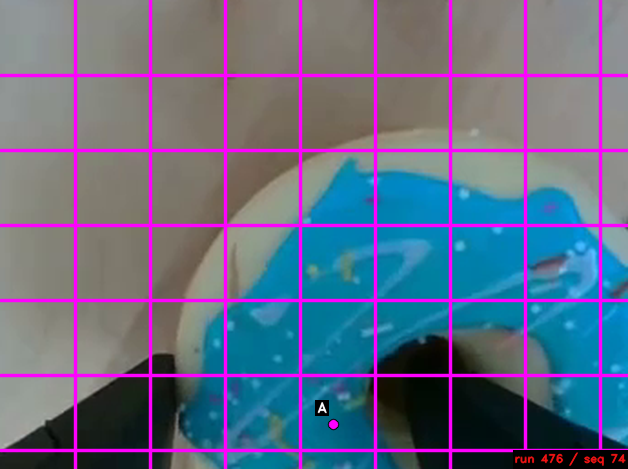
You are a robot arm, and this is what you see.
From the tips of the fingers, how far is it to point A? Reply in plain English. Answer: Distance from the claw tips to point A is estimated at 0.018 m.
